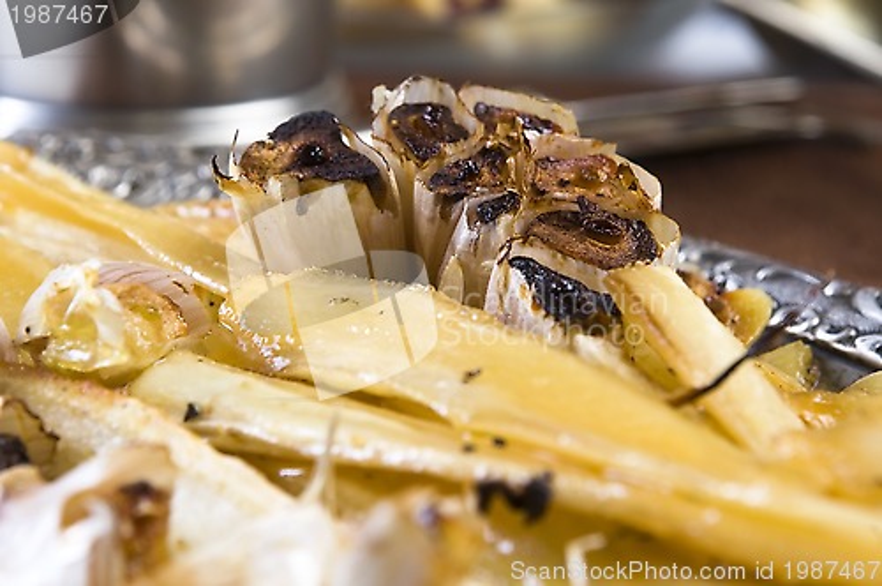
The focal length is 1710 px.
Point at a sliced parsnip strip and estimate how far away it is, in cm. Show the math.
Position in the image: (482, 373)
Endpoints: (253, 306), (750, 461)
Span in pixels = √((750 − 253)² + (461 − 306)²) = 521 px
True span ≈ 5.6 cm
Depth = focal length × true span / span in pixels = 1710 × 5.6 / 521 = 18.4 cm
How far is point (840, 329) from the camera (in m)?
0.246
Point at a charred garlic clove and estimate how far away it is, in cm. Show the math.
Position in the image: (110, 318)
Endpoints: (18, 330), (203, 308)
Span in pixels = √((203 − 18)² + (330 − 308)²) = 186 px
True span ≈ 2.1 cm
Depth = focal length × true span / span in pixels = 1710 × 2.1 / 186 = 19.3 cm
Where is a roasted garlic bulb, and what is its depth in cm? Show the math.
Position in the image: (482, 198)
Endpoints: (270, 135), (676, 258)
Span in pixels = √((676 − 270)² + (258 − 135)²) = 424 px
True span ≈ 5.3 cm
Depth = focal length × true span / span in pixels = 1710 × 5.3 / 424 = 21.4 cm
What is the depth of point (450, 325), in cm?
19.2
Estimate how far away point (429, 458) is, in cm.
17.4
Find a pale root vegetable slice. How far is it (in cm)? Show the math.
Position in the image: (702, 355)
Endpoints: (623, 269), (778, 436)
Span in pixels = √((778 − 623)² + (436 − 269)²) = 228 px
True span ≈ 2.5 cm
Depth = focal length × true span / span in pixels = 1710 × 2.5 / 228 = 18.8 cm
